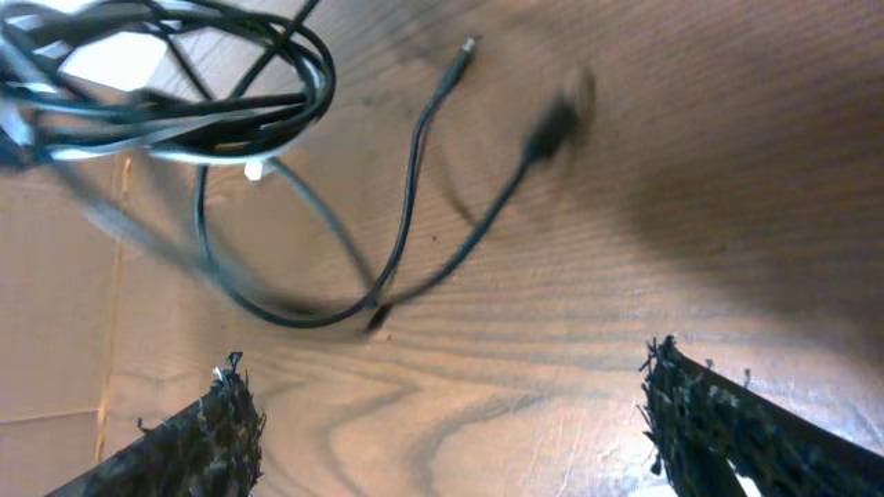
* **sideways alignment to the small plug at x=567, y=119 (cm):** 5.6 right
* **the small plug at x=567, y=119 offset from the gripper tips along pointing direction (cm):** 13.0
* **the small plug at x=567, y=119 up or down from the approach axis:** up
